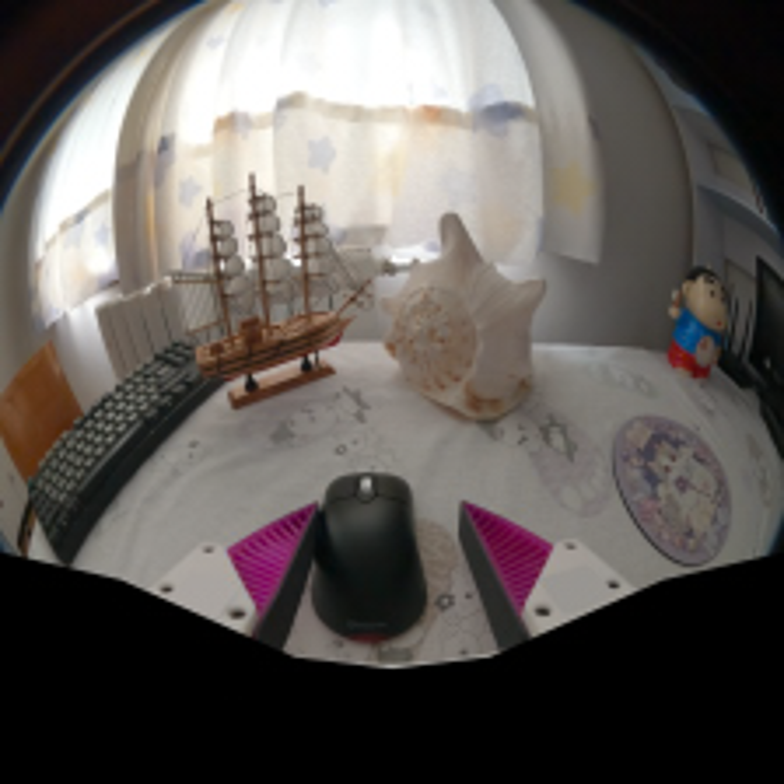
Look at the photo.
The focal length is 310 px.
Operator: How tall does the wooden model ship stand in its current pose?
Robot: 20.4 cm
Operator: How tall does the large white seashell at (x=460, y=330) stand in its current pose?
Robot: 16.2 cm
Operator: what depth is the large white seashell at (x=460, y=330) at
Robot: 28.7 cm
